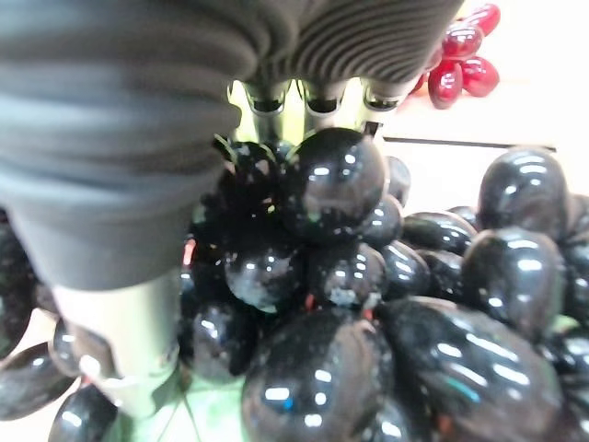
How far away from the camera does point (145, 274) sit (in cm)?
4.9

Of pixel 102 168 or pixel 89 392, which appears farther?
pixel 89 392

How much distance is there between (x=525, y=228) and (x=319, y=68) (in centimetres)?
5.7

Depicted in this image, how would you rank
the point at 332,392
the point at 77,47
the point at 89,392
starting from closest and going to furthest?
the point at 77,47 < the point at 332,392 < the point at 89,392

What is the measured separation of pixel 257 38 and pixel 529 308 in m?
0.07

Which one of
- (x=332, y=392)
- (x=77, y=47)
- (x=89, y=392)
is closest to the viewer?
(x=77, y=47)

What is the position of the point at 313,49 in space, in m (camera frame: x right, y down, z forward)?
(0.006, -0.035, 0.056)

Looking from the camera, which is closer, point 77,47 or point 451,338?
point 77,47

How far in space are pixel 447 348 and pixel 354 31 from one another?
6.0 cm

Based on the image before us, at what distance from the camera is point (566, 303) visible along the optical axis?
0.216 feet

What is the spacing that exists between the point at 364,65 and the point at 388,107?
0.133ft

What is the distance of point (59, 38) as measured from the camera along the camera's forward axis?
0.03 meters

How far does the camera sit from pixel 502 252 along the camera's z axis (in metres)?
0.06

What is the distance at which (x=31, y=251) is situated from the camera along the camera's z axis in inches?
1.77

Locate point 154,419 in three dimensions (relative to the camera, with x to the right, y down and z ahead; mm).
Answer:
(-43, 64, 102)

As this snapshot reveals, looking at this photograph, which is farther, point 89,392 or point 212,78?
point 89,392

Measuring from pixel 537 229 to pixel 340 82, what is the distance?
5.6 centimetres

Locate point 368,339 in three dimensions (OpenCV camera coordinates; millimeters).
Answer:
(18, 21, 58)

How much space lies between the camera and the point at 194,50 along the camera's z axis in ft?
0.12

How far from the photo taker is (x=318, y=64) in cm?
6.1

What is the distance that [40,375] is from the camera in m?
0.08

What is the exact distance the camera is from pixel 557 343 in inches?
2.27
